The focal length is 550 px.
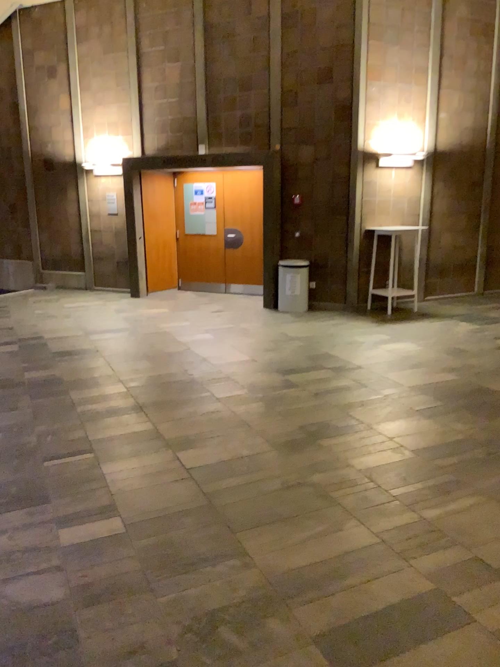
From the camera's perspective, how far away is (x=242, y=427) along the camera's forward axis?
12.8 feet

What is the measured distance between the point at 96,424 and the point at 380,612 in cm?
245

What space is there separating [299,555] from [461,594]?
67 cm

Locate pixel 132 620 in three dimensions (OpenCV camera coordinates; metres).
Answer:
(-0.44, 1.10, 2.08)

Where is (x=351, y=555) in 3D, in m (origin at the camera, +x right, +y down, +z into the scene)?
(0.45, 1.01, 2.45)

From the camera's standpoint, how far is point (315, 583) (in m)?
2.27

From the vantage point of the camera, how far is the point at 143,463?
334 centimetres

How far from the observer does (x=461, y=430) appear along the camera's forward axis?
379 cm

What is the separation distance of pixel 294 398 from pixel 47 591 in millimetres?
2532

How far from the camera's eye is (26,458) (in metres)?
3.42

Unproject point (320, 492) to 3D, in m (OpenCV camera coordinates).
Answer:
(0.39, 0.90, 3.00)

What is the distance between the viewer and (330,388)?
4633 millimetres

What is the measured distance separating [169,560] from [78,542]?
1.52 ft

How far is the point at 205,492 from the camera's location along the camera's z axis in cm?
301

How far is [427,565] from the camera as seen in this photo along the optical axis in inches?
93.5

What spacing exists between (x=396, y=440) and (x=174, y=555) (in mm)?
1768

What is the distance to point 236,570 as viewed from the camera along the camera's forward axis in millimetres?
2357
